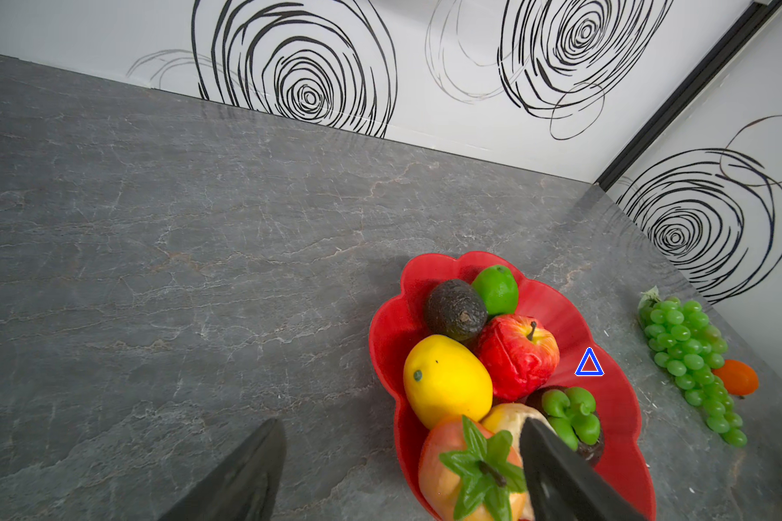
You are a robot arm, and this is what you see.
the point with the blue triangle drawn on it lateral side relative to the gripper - Right
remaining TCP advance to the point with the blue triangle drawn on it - 163 mm
